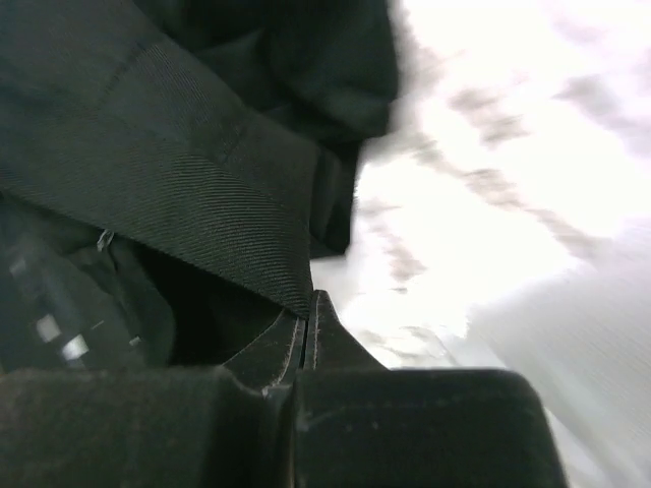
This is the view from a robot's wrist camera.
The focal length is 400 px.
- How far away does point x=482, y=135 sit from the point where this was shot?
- 0.337 meters
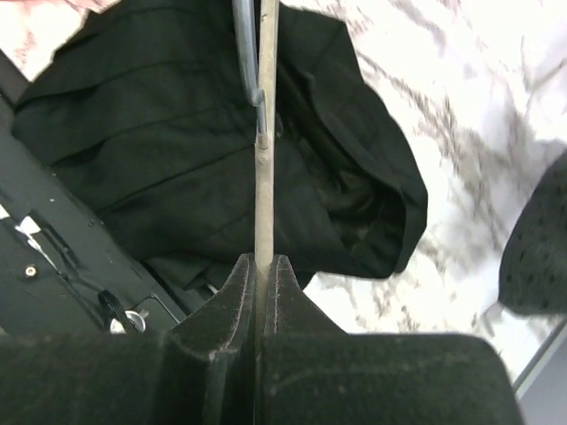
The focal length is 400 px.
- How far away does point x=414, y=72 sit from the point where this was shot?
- 0.479 meters
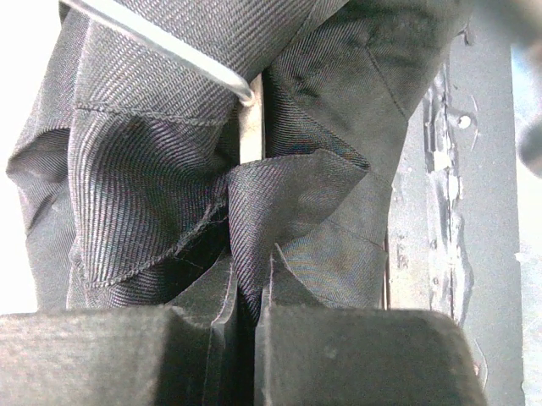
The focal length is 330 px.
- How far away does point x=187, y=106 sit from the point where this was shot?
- 0.093 meters
